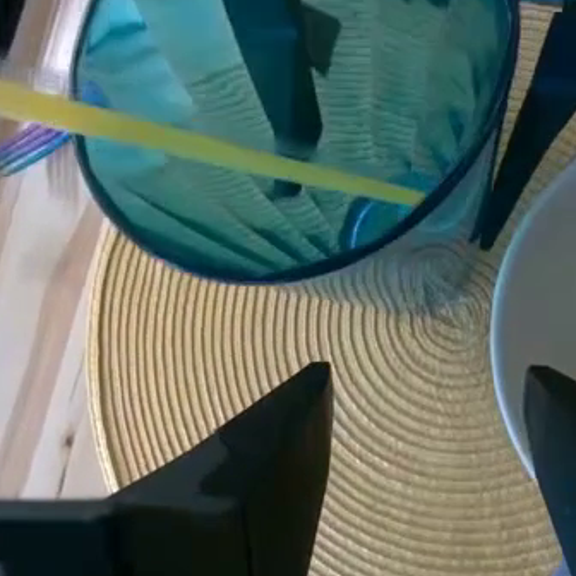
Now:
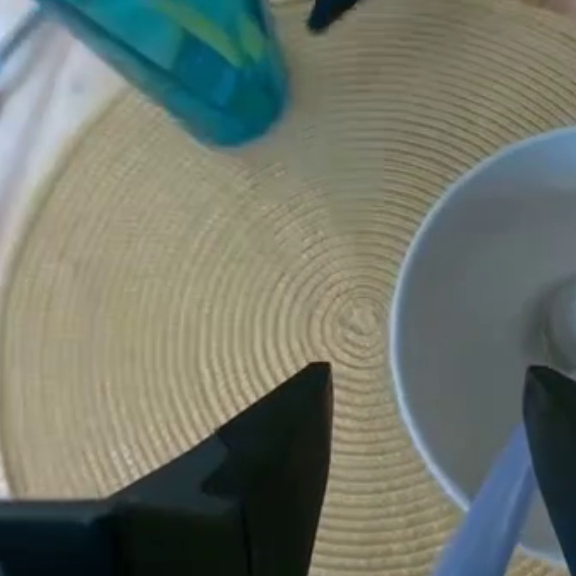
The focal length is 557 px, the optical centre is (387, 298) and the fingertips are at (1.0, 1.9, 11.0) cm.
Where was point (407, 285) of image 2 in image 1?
[506, 282]
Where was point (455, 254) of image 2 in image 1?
[558, 249]
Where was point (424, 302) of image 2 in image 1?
[524, 303]
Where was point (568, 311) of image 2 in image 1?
out of view
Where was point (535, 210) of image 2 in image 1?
out of view
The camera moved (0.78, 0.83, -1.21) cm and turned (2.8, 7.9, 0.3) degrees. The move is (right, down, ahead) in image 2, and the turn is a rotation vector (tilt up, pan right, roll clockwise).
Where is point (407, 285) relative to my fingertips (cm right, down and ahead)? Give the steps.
Match in image 1: (506, 282)
Lens distortion: small
Without the rotation = (506, 282) rotated by (-2.8, -7.9, -0.3) degrees = (427, 309)
Disparity in y = 309 - 285 = 24 px
Pixels from centre = 309 - 298 = 11 px
Depth = (focal length · move down - pixels from centre · move ahead) / disparity = (557 · 0.83 - 11 · (-1.21)) / 24 = (462.31 - (-13.31)) / 24 = 475.62 / 24 = 19.8 cm
Right of the camera = (x - centre x) · depth / focal length = (407 - 387) · 19.8 / 557 = 0.7 cm
Down from the camera = (y - centre y) · depth / focal length = (285 - 298) · 19.8 / 557 = -0.5 cm
From the fingertips = (right, down, depth) - fingertips = (0.7, -0.5, 19.8) - (1.0, 1.9, 11.0) = (-0.3, -2.4, 8.8) cm
Between the fingers? no
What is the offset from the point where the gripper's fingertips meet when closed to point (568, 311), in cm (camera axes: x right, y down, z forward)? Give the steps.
Match in image 1: out of view, so can't triangulate
Depth ≈ 25.7 cm
Right of the camera = (x - centre x) · depth / focal length = (568 - 387) · 25.7 / 557 = 8.4 cm
Down from the camera = (y - centre y) · depth / focal length = (311 - 298) · 25.7 / 557 = 0.6 cm
From the fingertips = (right, down, depth) - fingertips = (8.4, 0.6, 25.7) - (1.0, 1.9, 11.0) = (7.4, -1.3, 14.7) cm
Between the fingers? no
